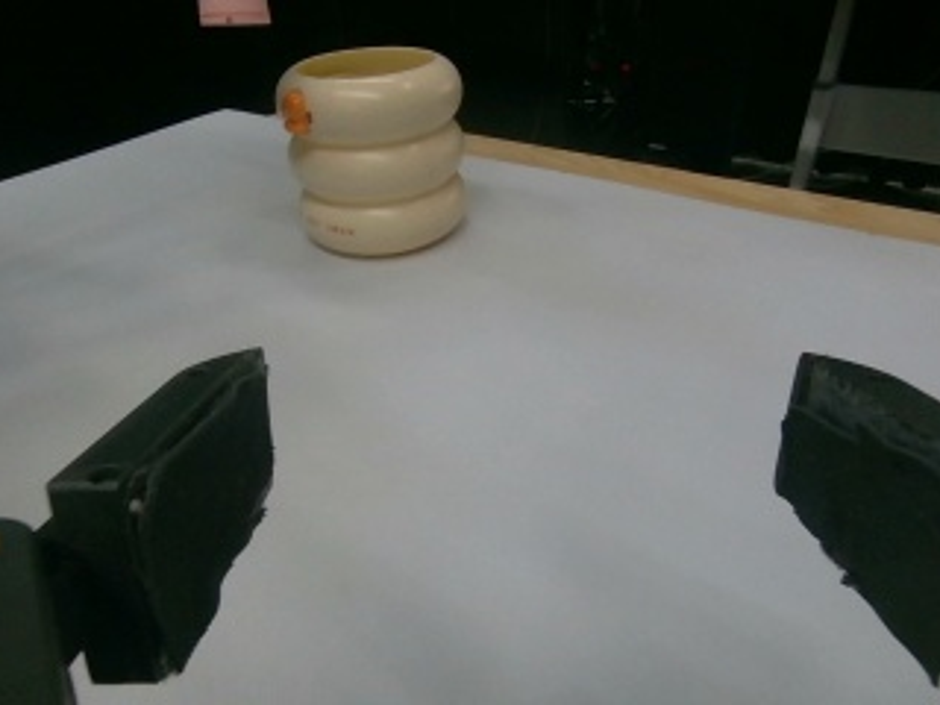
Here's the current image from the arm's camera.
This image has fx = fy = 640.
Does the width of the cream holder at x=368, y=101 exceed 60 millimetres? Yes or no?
yes
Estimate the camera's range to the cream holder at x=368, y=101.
The depth is 31.9 centimetres.
